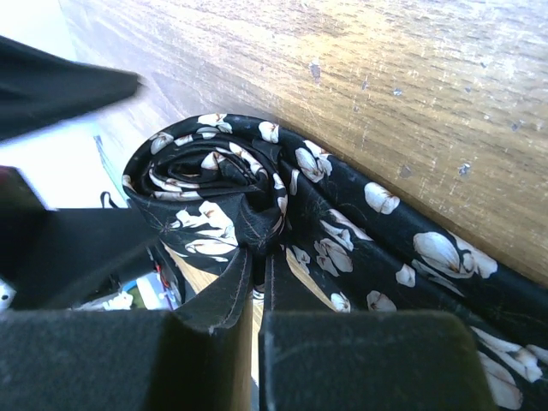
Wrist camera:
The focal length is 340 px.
Estimate the distance from the camera to the coiled black flower-dotted fabric necktie. I need it in mm. No need to be exact. Don't use digits. One hundred thirty-four millimetres
what's the side-to-side gap from the fingers to the coiled black flower-dotted fabric necktie
I need it in mm. No need to be exact. Don't use digits. Left by ten millimetres
